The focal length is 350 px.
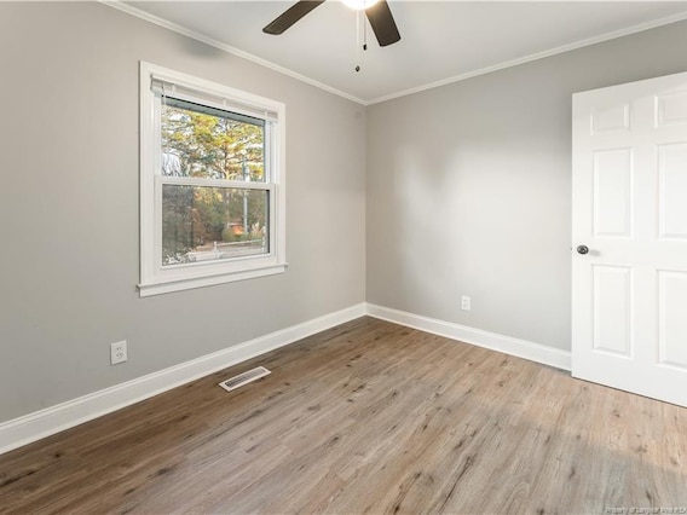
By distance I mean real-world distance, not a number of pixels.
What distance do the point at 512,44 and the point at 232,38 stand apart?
2044 mm

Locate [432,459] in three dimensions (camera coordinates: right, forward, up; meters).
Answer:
(0.44, 1.76, -1.01)

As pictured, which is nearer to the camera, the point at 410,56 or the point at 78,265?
the point at 78,265

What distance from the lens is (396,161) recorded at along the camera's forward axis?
12.3 ft

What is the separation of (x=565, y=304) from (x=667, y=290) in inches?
24.9

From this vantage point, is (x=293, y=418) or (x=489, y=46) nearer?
(x=293, y=418)

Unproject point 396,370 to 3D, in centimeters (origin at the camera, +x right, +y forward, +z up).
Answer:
(41, 275, -88)

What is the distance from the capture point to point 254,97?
2881 millimetres

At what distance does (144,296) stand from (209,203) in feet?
2.68

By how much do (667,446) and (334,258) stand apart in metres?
2.81

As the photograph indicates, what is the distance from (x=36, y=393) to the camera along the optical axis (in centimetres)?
195

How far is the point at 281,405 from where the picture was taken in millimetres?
2264

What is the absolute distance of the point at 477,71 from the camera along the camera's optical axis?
121 inches

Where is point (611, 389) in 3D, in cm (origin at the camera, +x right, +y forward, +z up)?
(184, 240, -91)

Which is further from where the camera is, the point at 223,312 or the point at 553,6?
the point at 223,312

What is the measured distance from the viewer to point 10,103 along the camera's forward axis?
181 cm

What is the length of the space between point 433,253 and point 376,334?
0.99 meters

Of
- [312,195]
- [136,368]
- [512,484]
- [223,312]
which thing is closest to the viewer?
[512,484]

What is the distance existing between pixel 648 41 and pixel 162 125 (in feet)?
10.9

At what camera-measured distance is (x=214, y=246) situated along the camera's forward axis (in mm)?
2788

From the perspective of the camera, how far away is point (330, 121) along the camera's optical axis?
3.58 meters

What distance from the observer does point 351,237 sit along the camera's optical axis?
155 inches

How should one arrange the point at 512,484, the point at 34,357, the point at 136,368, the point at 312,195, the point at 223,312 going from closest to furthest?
1. the point at 512,484
2. the point at 34,357
3. the point at 136,368
4. the point at 223,312
5. the point at 312,195
